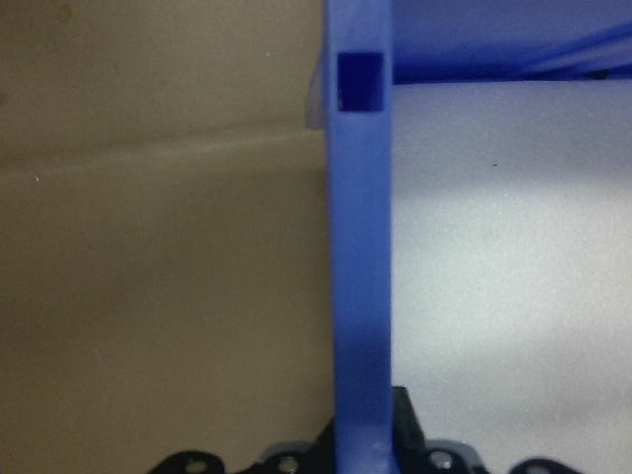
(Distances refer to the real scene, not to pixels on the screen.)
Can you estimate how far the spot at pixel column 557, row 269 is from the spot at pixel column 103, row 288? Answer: 0.234 m
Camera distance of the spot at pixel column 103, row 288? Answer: 0.296 m
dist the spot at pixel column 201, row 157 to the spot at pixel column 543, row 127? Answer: 0.174 m
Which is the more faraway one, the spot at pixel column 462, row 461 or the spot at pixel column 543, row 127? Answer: The spot at pixel column 543, row 127
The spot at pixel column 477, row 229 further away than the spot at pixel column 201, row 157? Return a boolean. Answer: False
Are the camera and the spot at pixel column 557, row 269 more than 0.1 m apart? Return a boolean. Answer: True
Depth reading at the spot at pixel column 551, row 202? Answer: 0.201 m
